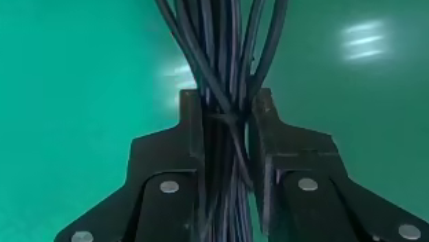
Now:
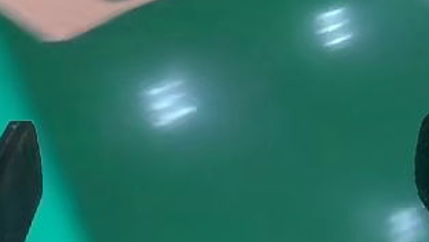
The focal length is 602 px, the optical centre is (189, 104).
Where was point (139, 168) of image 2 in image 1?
hidden
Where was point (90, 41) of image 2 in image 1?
out of view
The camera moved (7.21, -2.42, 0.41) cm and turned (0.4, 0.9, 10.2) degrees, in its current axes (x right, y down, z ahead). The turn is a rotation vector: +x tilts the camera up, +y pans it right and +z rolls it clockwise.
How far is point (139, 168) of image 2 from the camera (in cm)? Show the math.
Same point in image 1: hidden, so can't triangulate
Estimated depth: about 49.3 cm
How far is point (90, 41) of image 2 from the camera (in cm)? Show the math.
Same point in image 1: out of view, so can't triangulate
Estimated depth: about 47.3 cm
